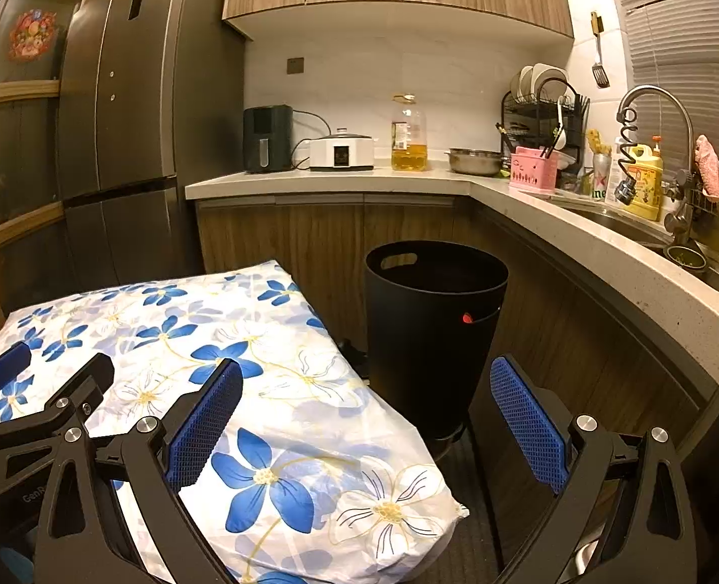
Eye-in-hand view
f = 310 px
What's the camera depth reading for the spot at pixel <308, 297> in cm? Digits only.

111.0

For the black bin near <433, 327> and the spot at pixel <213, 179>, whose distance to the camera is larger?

spot at pixel <213, 179>

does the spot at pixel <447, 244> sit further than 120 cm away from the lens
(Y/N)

N

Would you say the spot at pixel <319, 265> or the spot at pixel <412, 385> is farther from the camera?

spot at pixel <319, 265>

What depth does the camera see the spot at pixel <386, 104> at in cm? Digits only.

127.1

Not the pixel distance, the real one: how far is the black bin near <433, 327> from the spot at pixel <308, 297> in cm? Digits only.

77.8

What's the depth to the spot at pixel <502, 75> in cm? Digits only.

114.3

